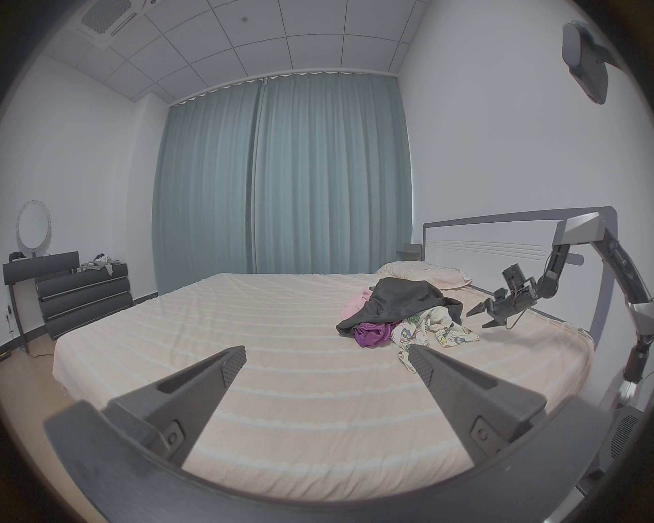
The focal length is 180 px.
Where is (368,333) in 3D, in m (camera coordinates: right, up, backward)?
(0.122, -0.205, -0.471)

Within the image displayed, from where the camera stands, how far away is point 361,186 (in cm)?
173.2

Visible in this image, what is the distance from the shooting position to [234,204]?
1739mm

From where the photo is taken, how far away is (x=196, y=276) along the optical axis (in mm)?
1831

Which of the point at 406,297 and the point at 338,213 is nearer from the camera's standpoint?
the point at 406,297

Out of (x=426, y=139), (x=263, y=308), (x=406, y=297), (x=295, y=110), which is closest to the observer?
(x=406, y=297)

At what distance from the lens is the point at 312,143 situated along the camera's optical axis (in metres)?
1.679

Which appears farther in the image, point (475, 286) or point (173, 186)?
point (173, 186)

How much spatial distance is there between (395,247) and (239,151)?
206.3 centimetres

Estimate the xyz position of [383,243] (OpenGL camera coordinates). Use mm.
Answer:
(631, 194, -1877)

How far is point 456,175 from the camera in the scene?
101.6 centimetres

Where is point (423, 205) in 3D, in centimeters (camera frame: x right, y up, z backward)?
(95.3, 54.6, -154.9)

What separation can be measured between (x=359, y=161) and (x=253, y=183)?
1.143 m

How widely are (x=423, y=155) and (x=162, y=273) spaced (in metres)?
3.373

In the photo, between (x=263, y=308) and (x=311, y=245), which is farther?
(x=311, y=245)

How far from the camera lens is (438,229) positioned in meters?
1.286

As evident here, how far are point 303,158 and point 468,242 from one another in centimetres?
168.1

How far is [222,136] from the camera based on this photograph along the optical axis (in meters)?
1.653

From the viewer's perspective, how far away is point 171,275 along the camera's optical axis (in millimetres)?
1841

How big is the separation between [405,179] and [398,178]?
0.266ft

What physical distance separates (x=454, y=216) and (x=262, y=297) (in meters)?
1.400

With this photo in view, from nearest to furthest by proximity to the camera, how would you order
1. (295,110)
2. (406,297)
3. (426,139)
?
(406,297), (426,139), (295,110)

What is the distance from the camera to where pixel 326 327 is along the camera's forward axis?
601mm
